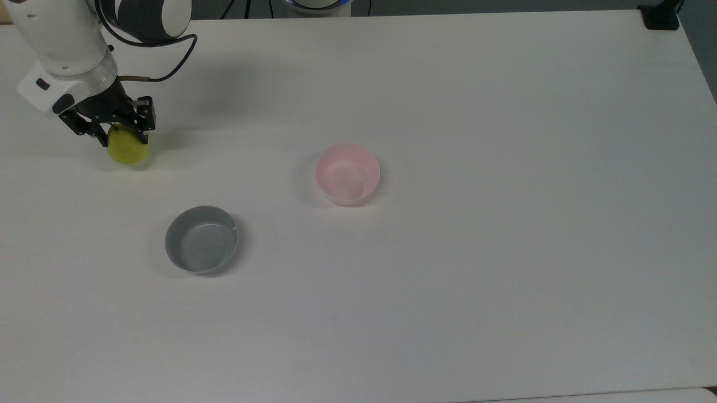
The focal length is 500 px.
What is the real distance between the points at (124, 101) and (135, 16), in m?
0.19
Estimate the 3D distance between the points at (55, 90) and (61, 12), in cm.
12.5
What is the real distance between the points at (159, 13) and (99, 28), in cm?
12.1
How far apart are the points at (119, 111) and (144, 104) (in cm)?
4.0
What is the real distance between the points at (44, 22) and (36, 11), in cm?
1.5
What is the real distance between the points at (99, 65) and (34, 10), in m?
0.11
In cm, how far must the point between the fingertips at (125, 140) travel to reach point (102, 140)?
3.7
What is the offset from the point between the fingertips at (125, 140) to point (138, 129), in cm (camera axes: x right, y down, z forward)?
4.3, -1.3, -4.5
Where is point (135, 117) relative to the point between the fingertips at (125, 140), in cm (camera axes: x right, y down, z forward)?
3.7, -3.3, -4.0
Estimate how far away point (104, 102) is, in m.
0.74
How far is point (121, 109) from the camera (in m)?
0.79
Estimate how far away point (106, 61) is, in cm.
69.0
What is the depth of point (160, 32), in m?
0.65
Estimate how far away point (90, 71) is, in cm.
67.3
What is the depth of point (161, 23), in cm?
63.6
